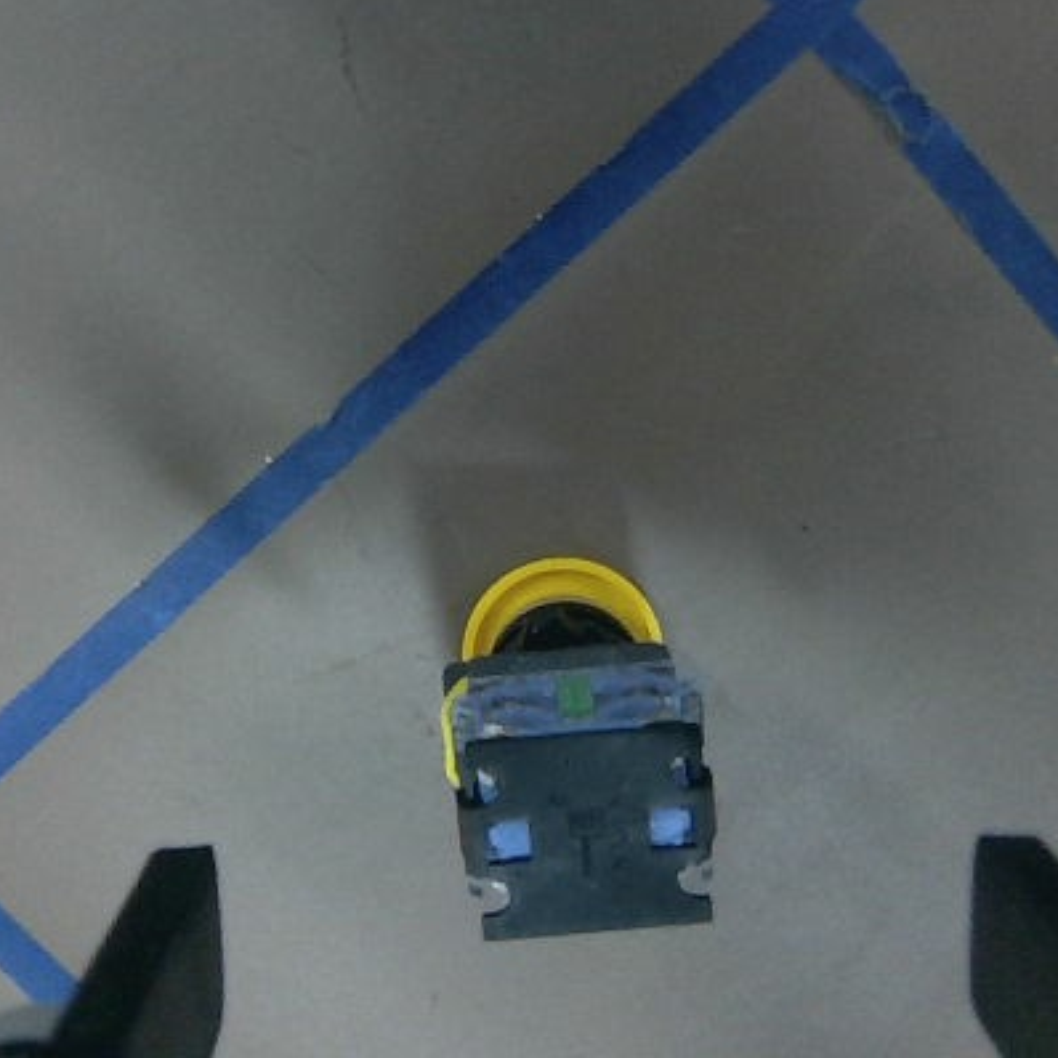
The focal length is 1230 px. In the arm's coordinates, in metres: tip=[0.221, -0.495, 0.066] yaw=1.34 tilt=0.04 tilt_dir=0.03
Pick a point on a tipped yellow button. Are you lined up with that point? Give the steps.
Tipped yellow button: pixel (570, 753)
Going straight down, the gripper lands at: (579, 825)
Error right in the image ≈ -0.001 m
Error up in the image ≈ 0.011 m
Image right, in the arm's axes = (cos(yaw), sin(yaw)) = (cos(1.34), sin(1.34)) = (0.229, 0.973)
Image up, in the arm's axes = (-sin(yaw), cos(yaw)) = (-0.973, 0.229)
Move = error right * image right + error up * image up = -0.001 * (0.229, 0.973) + 0.011 * (-0.973, 0.229) = (-0.011, 0.002) m
Goal = tip + move = (0.221, -0.495) + (-0.011, 0.002) = (0.210, -0.493) m
Distance to move = sqrt((-0.011)^2 + 0.002^2) = 0.011 m
Lined up (within 0.02 m)? 0.011 < 0.02, so yes
